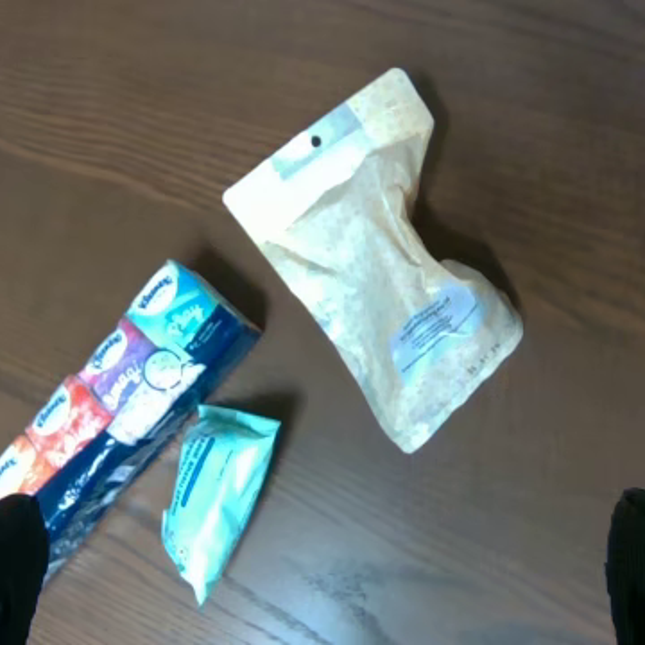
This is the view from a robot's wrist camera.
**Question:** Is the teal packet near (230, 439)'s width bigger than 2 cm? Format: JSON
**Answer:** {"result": true}

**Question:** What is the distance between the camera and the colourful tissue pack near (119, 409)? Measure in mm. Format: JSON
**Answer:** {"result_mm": 386}

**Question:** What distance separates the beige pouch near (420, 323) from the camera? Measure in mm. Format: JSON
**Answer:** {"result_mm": 360}

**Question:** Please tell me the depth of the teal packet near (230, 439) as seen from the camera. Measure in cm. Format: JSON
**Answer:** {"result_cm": 37.5}

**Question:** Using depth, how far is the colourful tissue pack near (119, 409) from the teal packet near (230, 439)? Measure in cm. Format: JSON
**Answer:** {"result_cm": 7.8}

